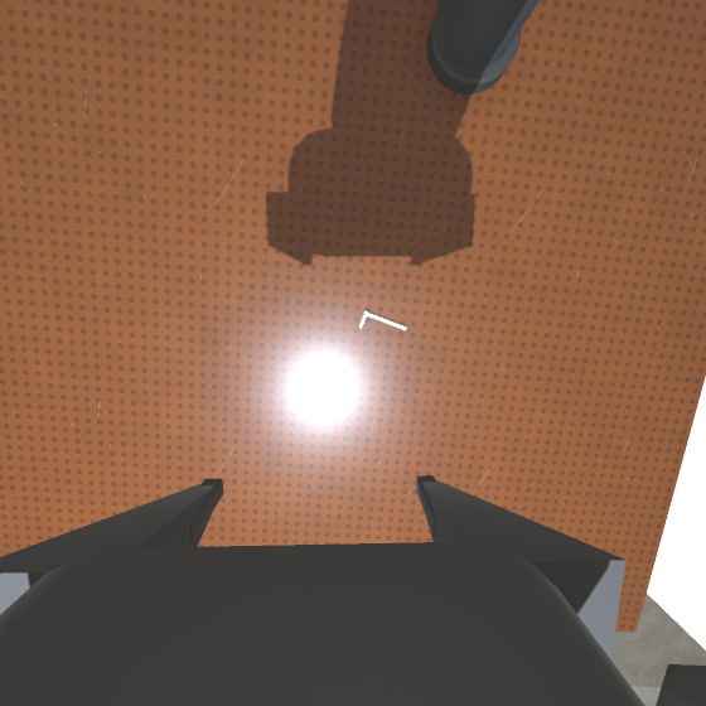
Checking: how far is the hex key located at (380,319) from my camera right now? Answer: 37.2 cm.
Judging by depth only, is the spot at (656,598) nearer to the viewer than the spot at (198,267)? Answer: No.
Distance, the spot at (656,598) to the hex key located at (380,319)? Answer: 67.0 cm.
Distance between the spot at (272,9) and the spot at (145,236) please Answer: 26.6 cm.
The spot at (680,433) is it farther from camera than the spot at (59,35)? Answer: Yes.
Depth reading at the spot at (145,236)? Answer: 35.4 cm.
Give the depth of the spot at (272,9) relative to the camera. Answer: 32.2 cm.
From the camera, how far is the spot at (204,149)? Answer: 34.1 cm.
